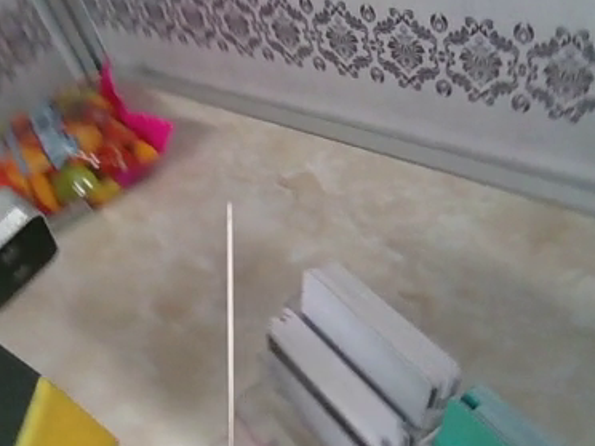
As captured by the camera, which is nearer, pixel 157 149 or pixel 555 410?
pixel 555 410

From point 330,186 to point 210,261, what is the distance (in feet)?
0.377

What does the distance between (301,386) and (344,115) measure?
327 mm

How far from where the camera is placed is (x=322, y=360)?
0.968 feet

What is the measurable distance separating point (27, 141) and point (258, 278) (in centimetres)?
27.2

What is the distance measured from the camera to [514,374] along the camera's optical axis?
1.228 ft

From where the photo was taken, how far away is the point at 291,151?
560 mm

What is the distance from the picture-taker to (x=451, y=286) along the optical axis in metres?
0.426

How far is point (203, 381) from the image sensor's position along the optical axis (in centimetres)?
41.8

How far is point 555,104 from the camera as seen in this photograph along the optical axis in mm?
452

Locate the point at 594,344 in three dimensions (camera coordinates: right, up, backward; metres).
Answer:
(0.170, -0.071, -0.377)

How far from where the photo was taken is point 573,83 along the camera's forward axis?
17.02 inches

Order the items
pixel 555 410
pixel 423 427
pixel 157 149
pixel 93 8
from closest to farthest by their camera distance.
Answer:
pixel 423 427
pixel 555 410
pixel 157 149
pixel 93 8

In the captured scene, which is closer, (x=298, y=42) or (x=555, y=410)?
(x=555, y=410)

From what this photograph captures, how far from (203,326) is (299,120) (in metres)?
0.232

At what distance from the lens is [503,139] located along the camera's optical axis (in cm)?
49.5

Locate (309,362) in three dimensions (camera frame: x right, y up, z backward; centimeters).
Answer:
(0.5, -6.6, -29.8)

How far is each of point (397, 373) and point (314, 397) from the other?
4.8cm

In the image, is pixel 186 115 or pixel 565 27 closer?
pixel 565 27

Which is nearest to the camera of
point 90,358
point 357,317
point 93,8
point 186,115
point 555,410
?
point 357,317

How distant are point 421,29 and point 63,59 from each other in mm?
495

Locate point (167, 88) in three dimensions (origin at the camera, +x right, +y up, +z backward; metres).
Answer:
(-0.144, 0.148, -0.691)

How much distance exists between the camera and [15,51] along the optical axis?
0.725m
